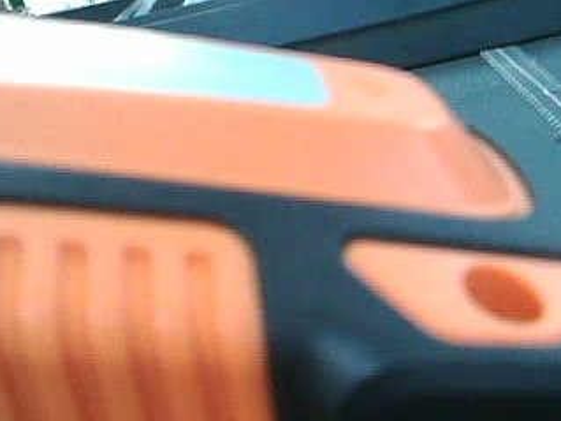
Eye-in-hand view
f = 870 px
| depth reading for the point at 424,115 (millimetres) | 83 |
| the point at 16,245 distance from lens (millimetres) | 62 |
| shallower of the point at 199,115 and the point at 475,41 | point at 199,115 |
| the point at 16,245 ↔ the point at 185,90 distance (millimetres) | 23 |
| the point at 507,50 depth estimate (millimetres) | 696 |
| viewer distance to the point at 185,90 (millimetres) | 77 |
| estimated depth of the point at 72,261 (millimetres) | 62 |
